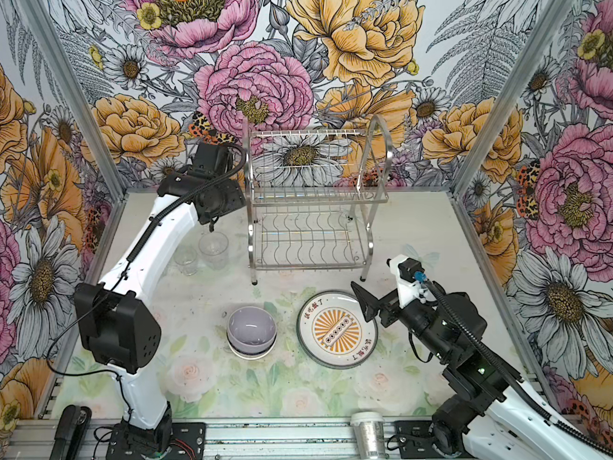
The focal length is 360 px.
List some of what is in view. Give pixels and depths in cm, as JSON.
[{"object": "green rimmed white plate", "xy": [361, 360], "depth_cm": 83.7}, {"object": "lavender bowl", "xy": [251, 330], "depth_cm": 86.6}, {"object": "pink patterned bowl", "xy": [258, 356], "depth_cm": 81.2}, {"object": "aluminium front rail", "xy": [243, 439], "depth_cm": 76.6}, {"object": "black handheld device", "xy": [73, 420], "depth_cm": 73.5}, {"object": "chrome two-tier dish rack", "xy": [318, 191], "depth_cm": 129.7}]
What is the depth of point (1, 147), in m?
0.740
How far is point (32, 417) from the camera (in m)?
0.823
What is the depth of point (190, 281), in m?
1.033
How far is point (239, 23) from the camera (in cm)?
87.8
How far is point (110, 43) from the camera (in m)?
0.908
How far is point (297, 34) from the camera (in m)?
0.899
